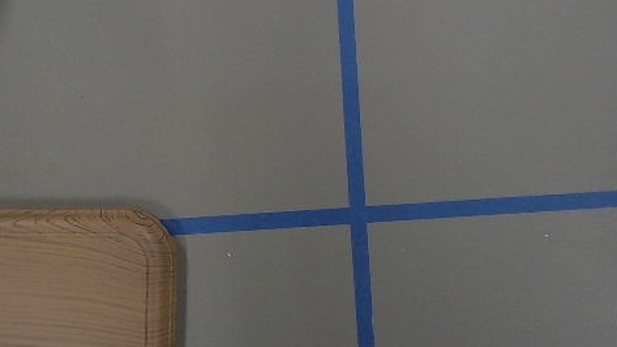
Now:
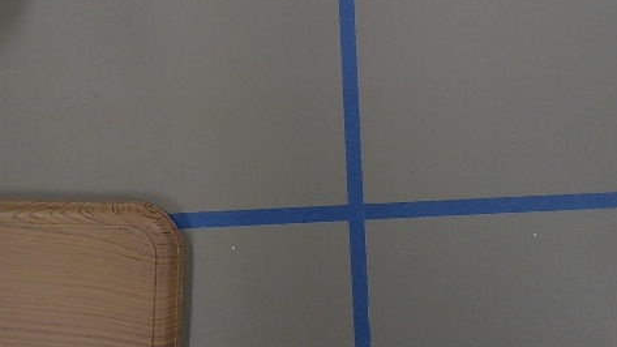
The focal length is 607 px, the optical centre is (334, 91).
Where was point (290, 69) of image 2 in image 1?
[286, 66]
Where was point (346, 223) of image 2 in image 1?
[347, 227]
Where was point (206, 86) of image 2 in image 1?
[198, 85]
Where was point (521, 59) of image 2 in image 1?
[529, 51]
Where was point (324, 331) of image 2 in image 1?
[326, 341]
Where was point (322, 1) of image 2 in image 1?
out of view
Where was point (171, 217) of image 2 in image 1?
[163, 223]
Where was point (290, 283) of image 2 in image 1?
[289, 291]
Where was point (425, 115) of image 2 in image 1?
[429, 112]
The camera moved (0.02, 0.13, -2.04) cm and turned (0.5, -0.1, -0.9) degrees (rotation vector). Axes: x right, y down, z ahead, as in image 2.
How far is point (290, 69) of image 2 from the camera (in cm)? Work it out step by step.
Match in image 1: (286, 66)
Lens distortion: small
Corrected for the turn = (286, 66) rotated by (-0.5, 0.1, 0.9) degrees = (287, 71)
Parallax in x = 287 - 290 = -3 px, too small to triangulate
Depth ≈ 39.3 cm
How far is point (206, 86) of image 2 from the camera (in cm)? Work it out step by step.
Match in image 1: (198, 85)
Lens distortion: small
Corrected for the turn = (198, 85) rotated by (-0.5, 0.1, 0.9) degrees = (199, 88)
Parallax in x = 199 - 206 = -7 px, too small to triangulate
Depth ≈ 39.2 cm
